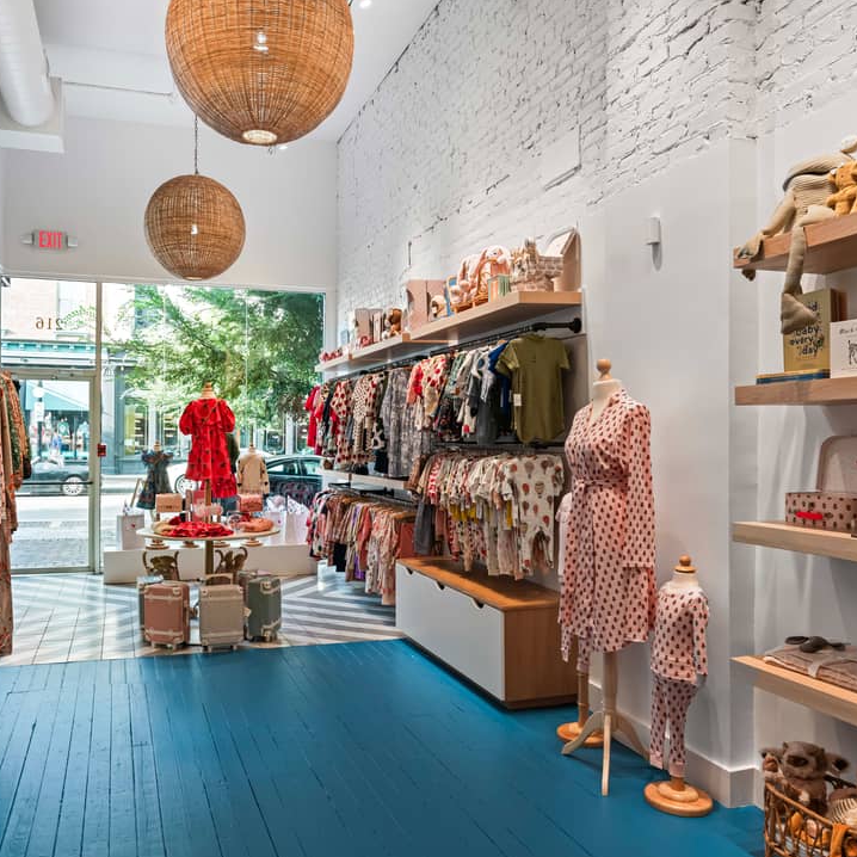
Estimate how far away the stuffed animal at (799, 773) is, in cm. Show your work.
Opposite edges: (767, 747), (835, 789)
True span ≈ 26.0 cm
Span in the image = sqrt((835 - 767)^2 + (789 - 747)^2) = 80 px
Focal length ≈ 780 px
Depth = focal length * true span / span in the image = 780 * 26.0 / 80 = 253.5 cm
